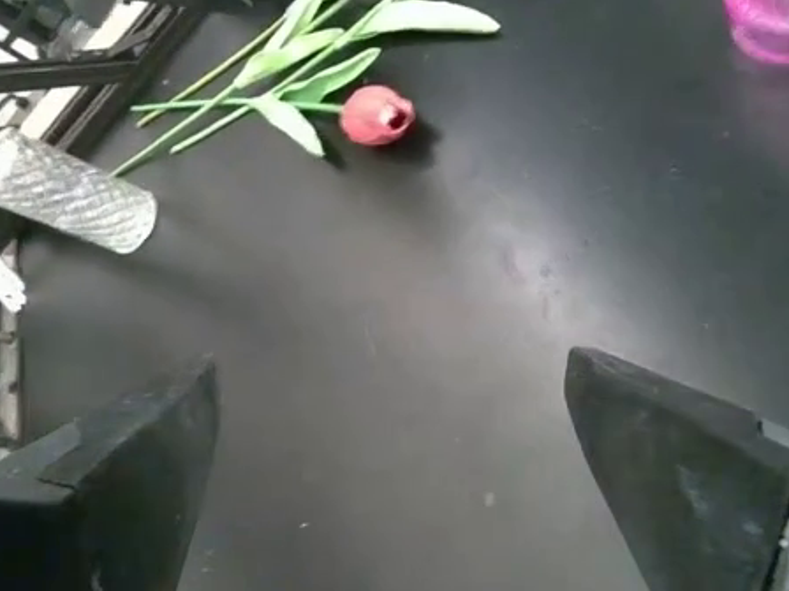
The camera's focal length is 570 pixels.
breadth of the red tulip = 4.2 cm
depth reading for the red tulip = 30.3 cm
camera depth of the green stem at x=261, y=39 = 45.3 cm
